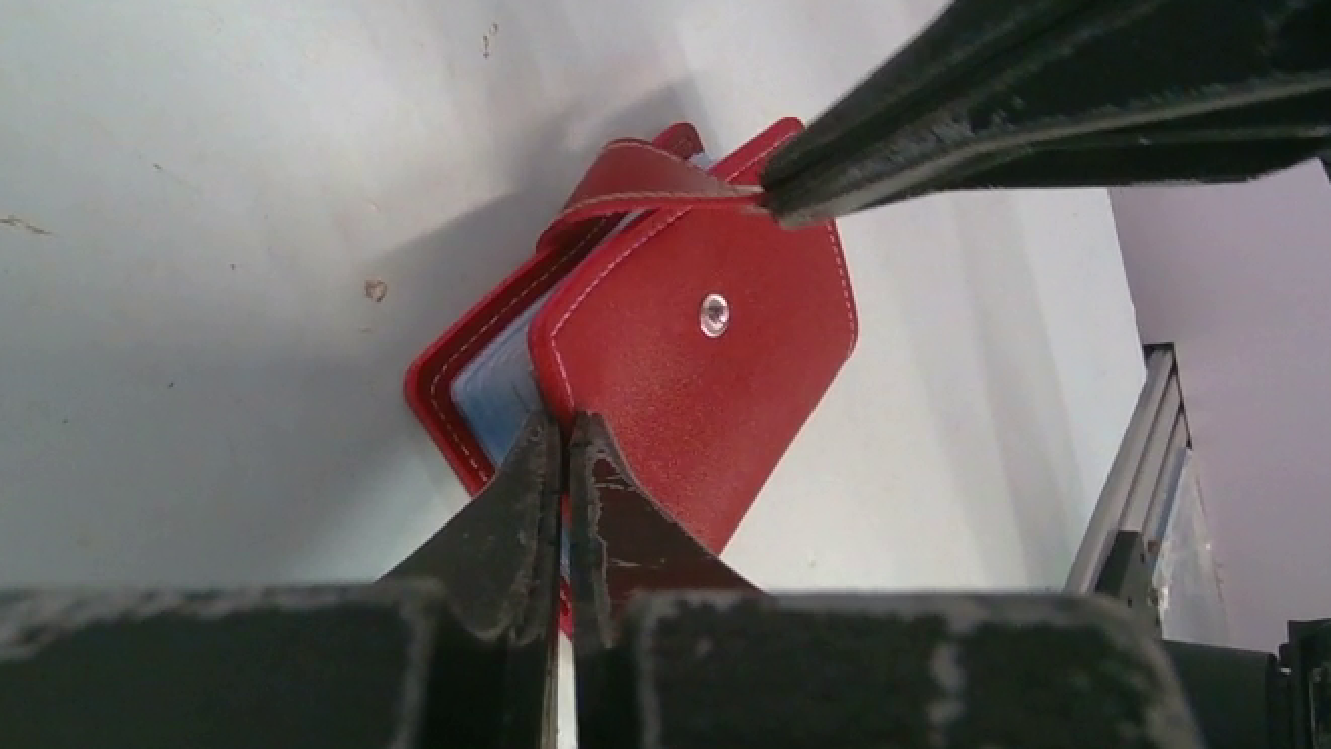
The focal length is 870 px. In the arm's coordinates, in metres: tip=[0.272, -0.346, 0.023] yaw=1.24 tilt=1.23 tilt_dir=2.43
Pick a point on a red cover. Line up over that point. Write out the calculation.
Red cover: at (705, 401)
Where the gripper would land: (497, 436)
Error right in the image: about 0.029 m
Error up in the image: about 0.007 m
Image right, in the arm's axes = (cos(yaw), sin(yaw)) = (cos(1.24), sin(1.24)) = (0.325, 0.946)
Image up, in the arm's axes = (-sin(yaw), cos(yaw)) = (-0.946, 0.325)
Move = error right * image right + error up * image up = 0.029 * (0.325, 0.946) + 0.007 * (-0.946, 0.325) = (0.003, 0.030) m
Goal = tip + move = (0.272, -0.346) + (0.003, 0.030) = (0.275, -0.316) m
Distance to move = sqrt(0.003^2 + 0.030^2) = 0.030 m
Lined up before the move (within 0.02 m)? 0.030 >= 0.02, so no
